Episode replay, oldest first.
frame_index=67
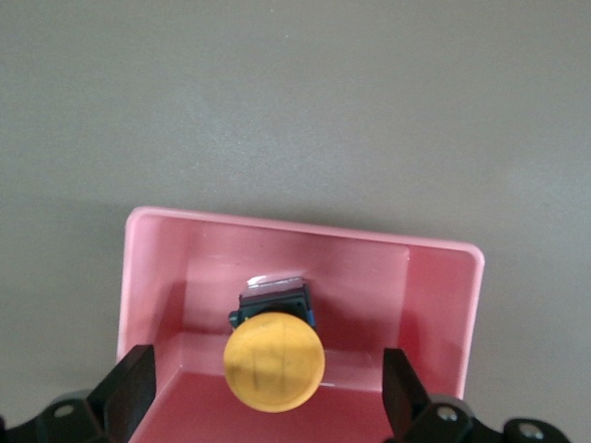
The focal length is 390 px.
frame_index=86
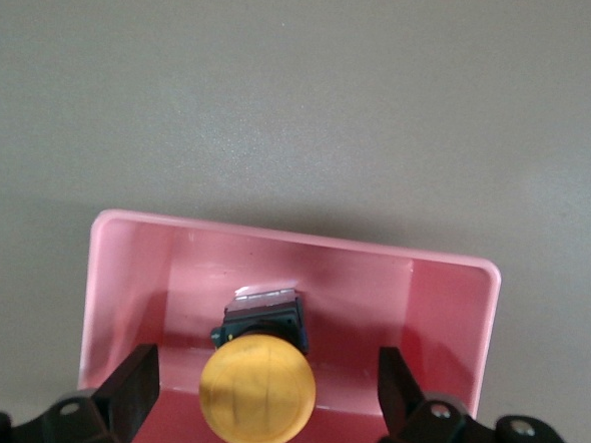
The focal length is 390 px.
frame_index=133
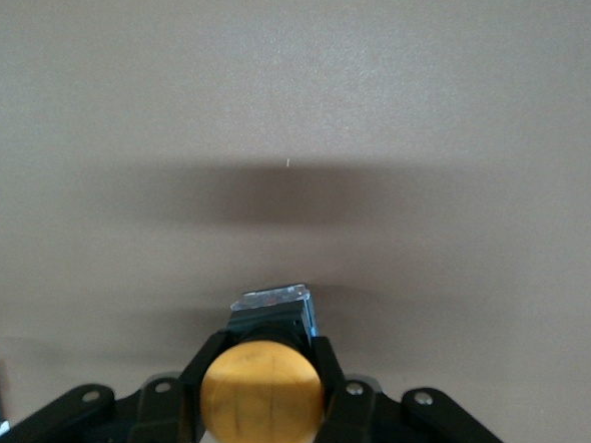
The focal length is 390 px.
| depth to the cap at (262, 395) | 4.7 in |
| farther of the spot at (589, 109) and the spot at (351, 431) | The spot at (589, 109) |
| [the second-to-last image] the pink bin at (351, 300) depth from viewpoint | 8.1 in |
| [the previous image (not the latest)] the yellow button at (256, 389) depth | 5.0 in |
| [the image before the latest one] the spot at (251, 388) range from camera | 5.0 in |
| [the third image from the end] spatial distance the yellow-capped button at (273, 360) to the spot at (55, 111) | 7.3 in |
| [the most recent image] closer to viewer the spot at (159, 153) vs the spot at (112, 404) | The spot at (112, 404) |
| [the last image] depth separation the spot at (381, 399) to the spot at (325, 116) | 2.2 in |
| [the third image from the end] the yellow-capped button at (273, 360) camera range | 5.7 in |
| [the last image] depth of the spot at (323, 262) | 7.4 in |
